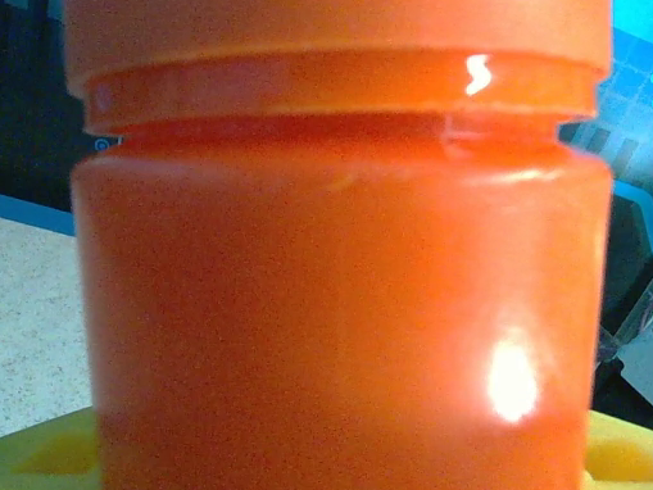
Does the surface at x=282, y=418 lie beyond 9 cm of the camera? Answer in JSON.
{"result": false}
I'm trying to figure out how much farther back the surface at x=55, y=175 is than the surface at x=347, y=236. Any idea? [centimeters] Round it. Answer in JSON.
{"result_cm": 55}
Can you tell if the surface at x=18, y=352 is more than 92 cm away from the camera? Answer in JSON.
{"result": false}
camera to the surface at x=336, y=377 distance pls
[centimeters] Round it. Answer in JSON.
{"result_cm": 5}
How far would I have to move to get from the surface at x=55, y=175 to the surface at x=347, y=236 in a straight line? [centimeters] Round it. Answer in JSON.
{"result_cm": 65}
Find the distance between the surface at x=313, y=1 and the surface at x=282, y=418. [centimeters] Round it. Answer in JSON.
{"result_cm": 4}
